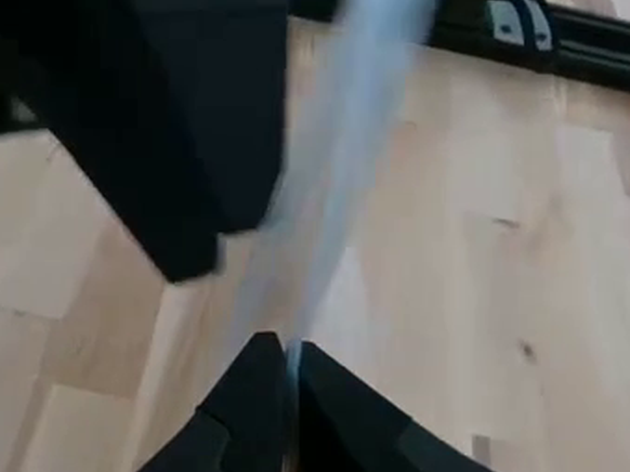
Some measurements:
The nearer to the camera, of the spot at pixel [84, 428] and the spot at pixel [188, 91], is the spot at pixel [188, 91].
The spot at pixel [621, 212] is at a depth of 0.46 meters.
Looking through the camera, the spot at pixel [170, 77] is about 0.09 meters away.
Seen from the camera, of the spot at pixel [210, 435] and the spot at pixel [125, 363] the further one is the spot at pixel [125, 363].
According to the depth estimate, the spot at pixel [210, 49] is 0.10 meters from the camera.
